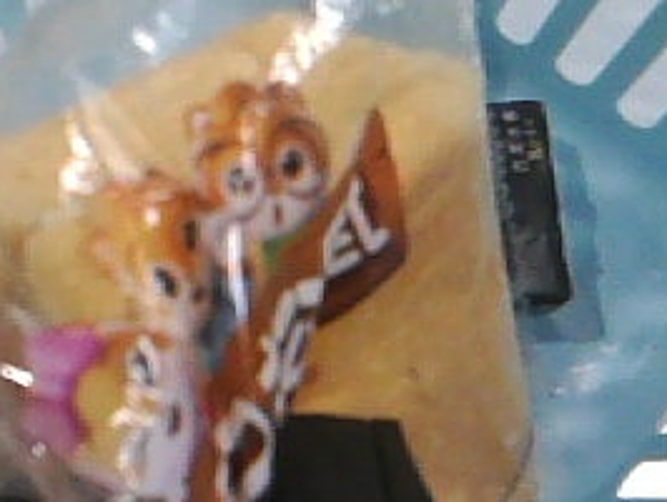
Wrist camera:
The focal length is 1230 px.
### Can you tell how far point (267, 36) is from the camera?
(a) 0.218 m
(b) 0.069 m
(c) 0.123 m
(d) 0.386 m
c

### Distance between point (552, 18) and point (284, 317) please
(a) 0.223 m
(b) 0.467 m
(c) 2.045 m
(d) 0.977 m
a

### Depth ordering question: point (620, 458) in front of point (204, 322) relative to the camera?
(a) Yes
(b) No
b

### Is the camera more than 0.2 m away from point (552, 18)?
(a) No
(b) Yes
b

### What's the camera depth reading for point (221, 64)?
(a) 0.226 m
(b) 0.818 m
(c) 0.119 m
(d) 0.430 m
c

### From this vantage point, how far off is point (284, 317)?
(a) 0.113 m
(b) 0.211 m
a

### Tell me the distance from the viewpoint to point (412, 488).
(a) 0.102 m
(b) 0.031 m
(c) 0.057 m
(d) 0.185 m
a

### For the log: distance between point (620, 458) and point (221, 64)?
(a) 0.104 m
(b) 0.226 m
b

